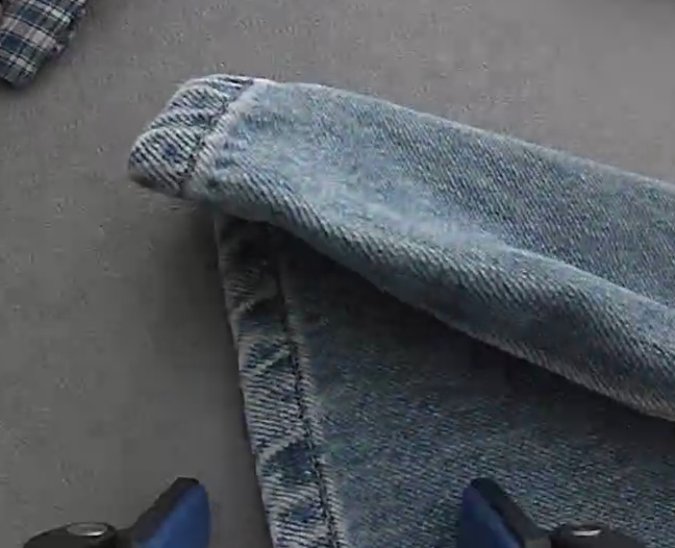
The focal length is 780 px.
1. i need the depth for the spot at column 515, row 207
17.7 centimeters
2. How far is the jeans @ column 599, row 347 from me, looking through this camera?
14.9 centimeters
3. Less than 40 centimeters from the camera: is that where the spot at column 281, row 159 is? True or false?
true
